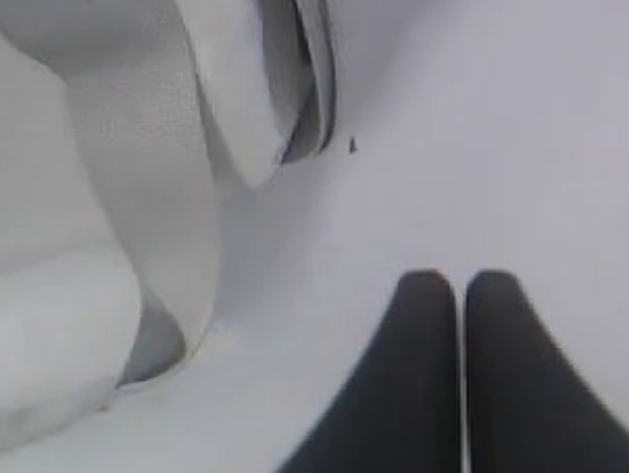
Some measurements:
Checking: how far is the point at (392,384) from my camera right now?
I'd estimate 9.4 cm.
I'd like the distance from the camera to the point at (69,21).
23.0 cm, roughly.
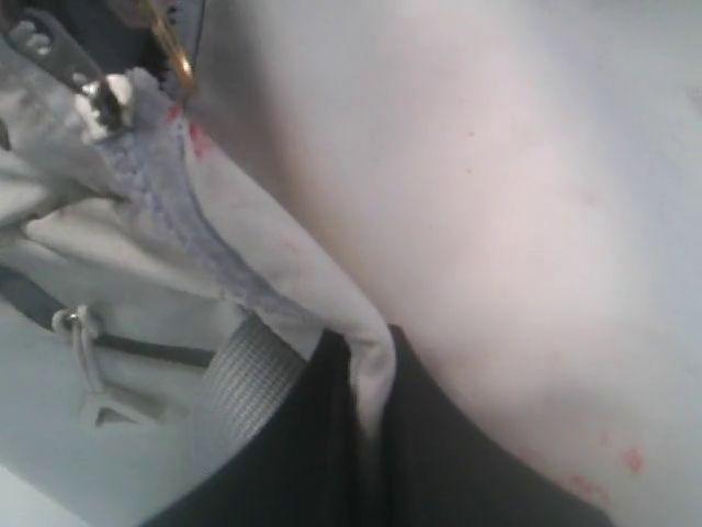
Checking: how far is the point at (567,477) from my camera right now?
I'd estimate 15.3 cm.
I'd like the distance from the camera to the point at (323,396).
8.9 cm, roughly.
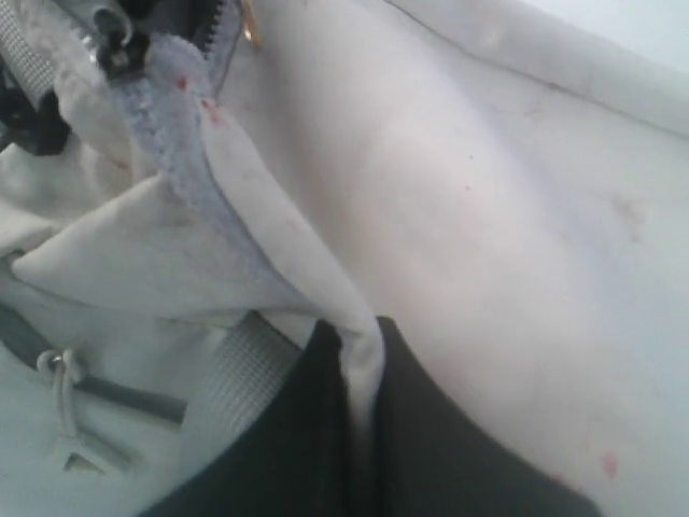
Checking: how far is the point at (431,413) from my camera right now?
I'd estimate 8.0 cm.
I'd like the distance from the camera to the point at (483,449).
7.0 cm, roughly.
